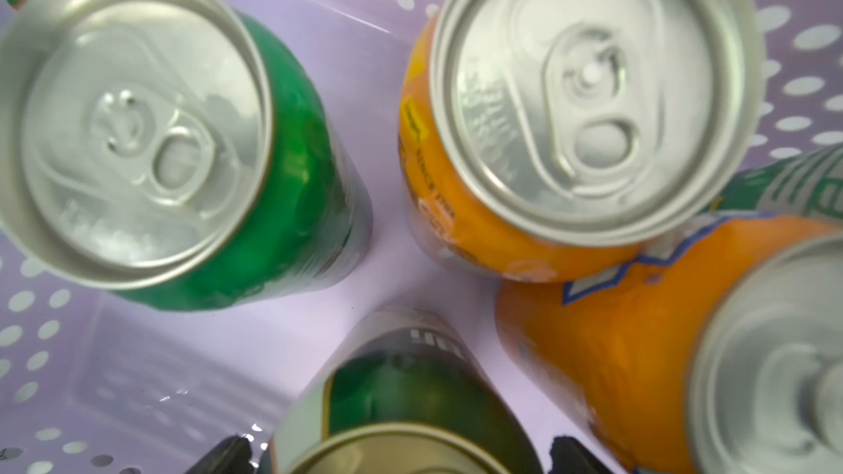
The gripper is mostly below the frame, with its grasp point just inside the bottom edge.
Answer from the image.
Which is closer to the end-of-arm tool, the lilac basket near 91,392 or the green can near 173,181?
green can

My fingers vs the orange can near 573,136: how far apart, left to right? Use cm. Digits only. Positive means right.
3.0

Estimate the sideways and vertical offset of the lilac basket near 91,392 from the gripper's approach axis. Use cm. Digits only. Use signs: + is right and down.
[-16.7, 4.9]

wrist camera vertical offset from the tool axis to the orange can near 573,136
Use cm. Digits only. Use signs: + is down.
-8.1

